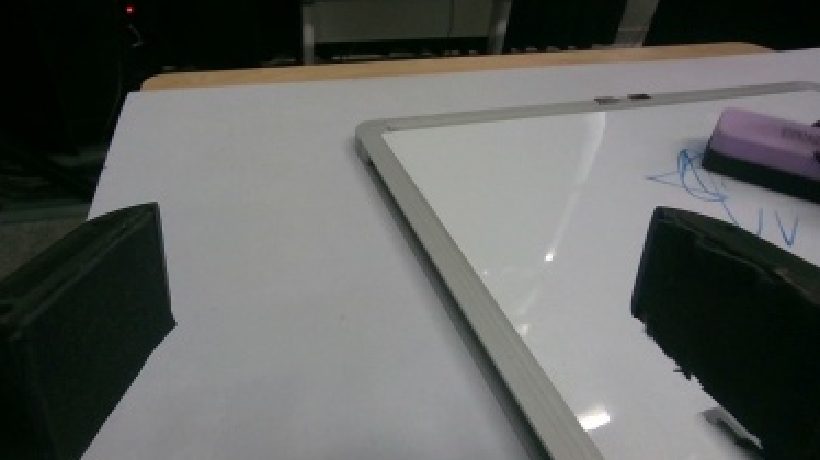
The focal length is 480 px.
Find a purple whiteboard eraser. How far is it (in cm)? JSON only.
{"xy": [764, 147], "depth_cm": 28.7}
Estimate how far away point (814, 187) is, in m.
0.294
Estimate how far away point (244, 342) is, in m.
0.201
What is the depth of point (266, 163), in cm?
32.0
